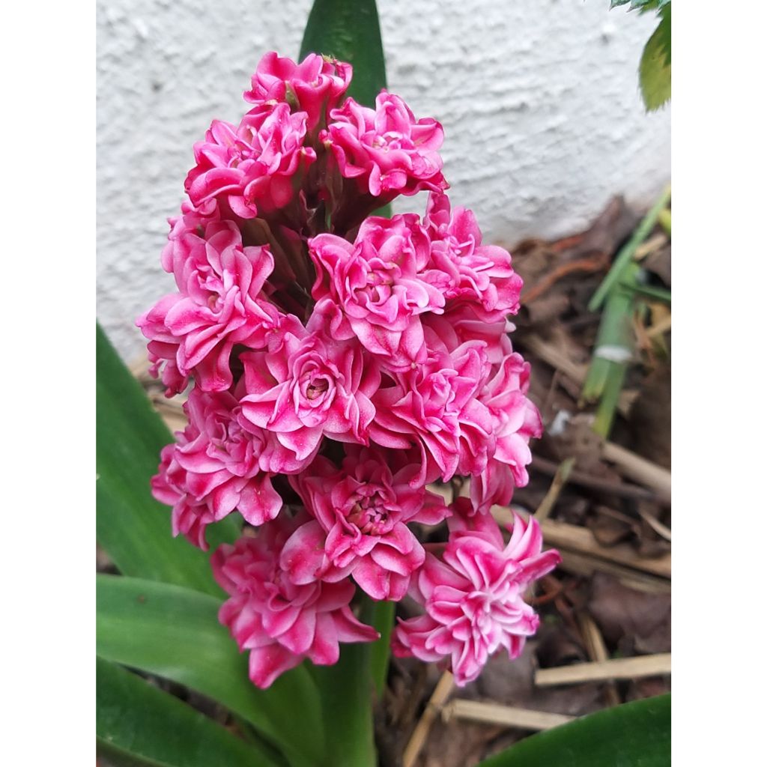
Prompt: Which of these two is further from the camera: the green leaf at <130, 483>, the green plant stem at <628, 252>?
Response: In terms of distance to the camera, between the green leaf at <130, 483> and the green plant stem at <628, 252> the larger belongs to the green plant stem.

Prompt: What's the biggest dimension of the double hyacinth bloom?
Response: The actual length of the double hyacinth bloom is close to 12.7 centimetres.

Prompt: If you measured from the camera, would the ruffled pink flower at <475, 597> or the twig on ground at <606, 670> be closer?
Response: Between the ruffled pink flower at <475, 597> and the twig on ground at <606, 670>, the one closer to the camera is the ruffled pink flower.

